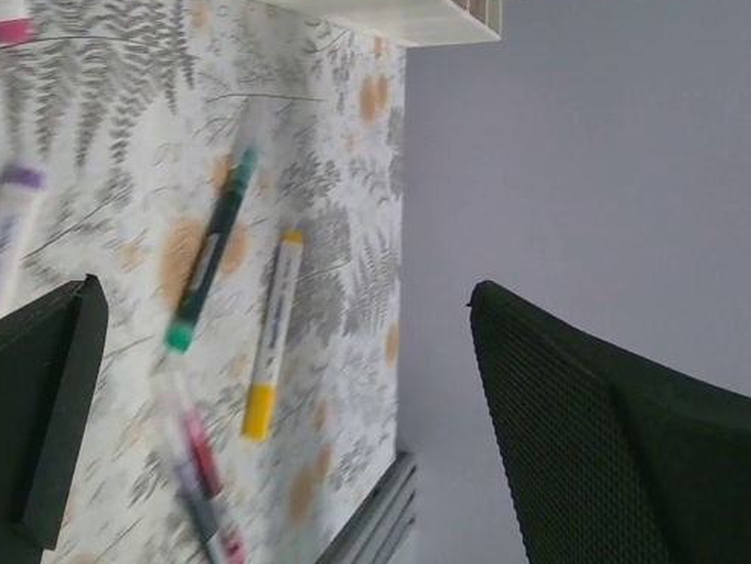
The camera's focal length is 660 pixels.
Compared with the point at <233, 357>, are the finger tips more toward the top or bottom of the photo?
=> Top.
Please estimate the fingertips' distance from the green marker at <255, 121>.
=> 0.231 metres.
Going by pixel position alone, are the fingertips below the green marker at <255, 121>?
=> Yes.
